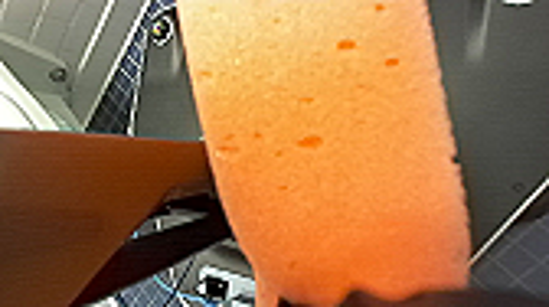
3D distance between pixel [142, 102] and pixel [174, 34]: 15 cm
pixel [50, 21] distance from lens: 79 cm
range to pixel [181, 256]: 17 cm
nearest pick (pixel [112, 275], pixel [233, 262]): Pixel [112, 275]
